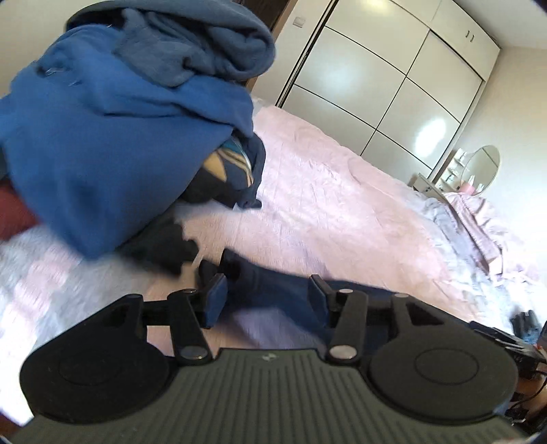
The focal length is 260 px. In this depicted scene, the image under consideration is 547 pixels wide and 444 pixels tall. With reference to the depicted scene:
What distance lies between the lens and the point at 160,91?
213mm

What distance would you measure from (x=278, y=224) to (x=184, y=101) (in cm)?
27.1

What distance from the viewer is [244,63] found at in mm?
253

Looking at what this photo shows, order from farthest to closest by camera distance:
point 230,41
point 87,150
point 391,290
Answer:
point 391,290
point 230,41
point 87,150

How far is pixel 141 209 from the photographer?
0.699ft

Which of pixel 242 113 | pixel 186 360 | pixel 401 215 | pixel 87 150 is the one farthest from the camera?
pixel 401 215

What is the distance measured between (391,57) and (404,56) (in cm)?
12.9

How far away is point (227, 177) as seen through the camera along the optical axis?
1.065 ft

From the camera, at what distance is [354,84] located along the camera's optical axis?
1.73m

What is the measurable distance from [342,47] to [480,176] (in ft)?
5.17

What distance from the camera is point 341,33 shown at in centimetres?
152.0

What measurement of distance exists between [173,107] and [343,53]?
191.9 cm

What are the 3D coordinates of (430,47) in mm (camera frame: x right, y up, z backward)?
(1342, 1449, -1453)

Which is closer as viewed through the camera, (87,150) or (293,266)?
(87,150)

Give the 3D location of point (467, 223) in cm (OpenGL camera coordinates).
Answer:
(106.7, -2.2, -108.1)

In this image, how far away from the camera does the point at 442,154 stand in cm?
192.4

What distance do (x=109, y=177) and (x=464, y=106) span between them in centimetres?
260.4

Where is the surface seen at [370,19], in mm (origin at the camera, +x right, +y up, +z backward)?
(777, 1576, -1423)

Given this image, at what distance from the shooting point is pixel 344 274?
1.383 ft

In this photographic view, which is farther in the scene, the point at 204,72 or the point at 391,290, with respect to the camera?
the point at 391,290

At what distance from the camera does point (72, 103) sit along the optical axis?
165mm

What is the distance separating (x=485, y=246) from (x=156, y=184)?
4.391 ft

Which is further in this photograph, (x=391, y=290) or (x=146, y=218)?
(x=391, y=290)
